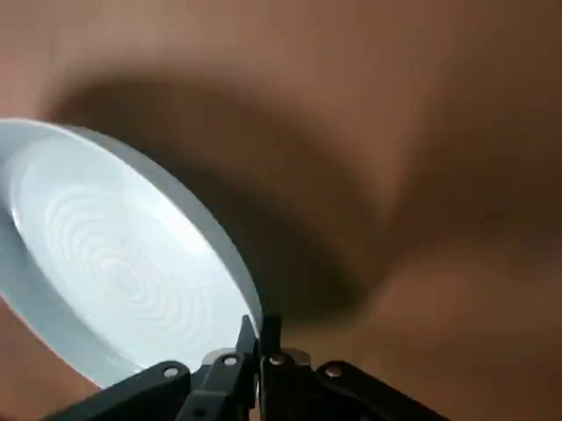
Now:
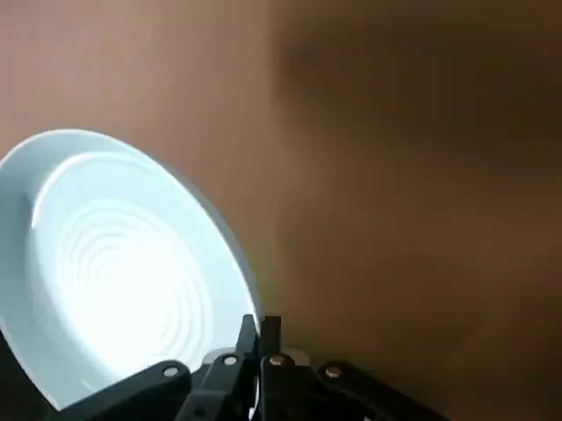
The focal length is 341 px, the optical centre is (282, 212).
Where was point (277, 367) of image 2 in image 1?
on the gripper
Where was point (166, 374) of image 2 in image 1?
on the gripper
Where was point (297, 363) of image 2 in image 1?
on the gripper
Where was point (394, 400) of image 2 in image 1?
on the gripper
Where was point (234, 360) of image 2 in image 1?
on the gripper
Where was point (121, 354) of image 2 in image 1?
out of view
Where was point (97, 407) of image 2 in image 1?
on the gripper
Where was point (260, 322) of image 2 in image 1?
on the gripper
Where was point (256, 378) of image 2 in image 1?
on the gripper
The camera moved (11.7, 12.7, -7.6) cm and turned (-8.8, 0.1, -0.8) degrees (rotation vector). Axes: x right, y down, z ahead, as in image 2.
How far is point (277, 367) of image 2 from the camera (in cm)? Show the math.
In image 1: it moves with the camera, so can't triangulate
Depth by eye ≈ 10.4 cm
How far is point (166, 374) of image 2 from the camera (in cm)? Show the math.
In image 1: it moves with the camera, so can't triangulate
Depth by eye ≈ 10.0 cm
